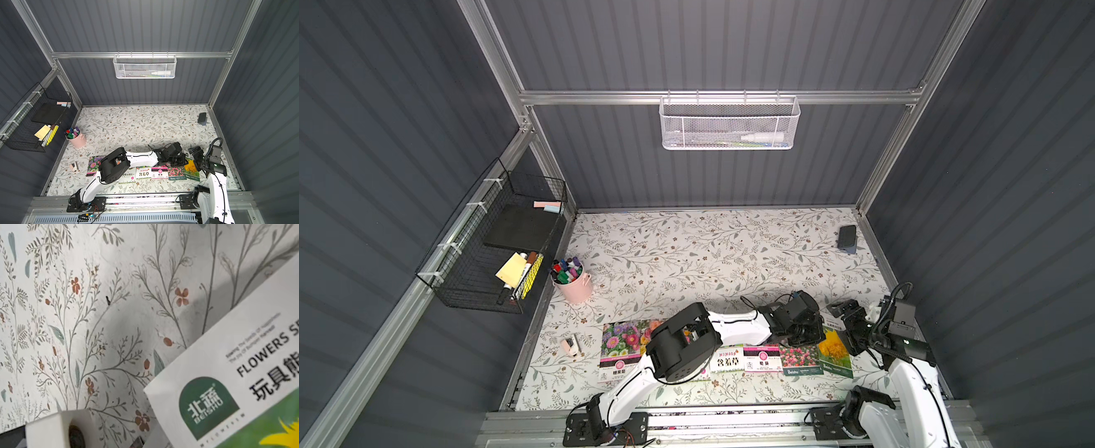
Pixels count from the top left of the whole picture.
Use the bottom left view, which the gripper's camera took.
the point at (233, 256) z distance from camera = 16.3 centimeters.
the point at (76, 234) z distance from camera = 27.2 centimeters.
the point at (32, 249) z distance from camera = 34.0 centimeters.
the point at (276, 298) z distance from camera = 14.0 centimeters.
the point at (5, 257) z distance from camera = 40.0 centimeters.
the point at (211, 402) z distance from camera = 15.5 centimeters.
